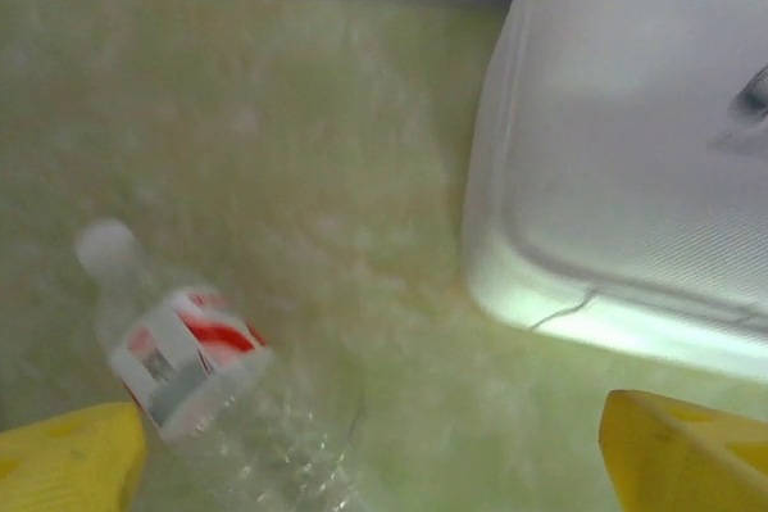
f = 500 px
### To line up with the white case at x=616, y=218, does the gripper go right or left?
right

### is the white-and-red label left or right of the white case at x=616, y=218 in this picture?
left

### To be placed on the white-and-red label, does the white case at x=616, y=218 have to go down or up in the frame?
down

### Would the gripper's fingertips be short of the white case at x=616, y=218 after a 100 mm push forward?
yes

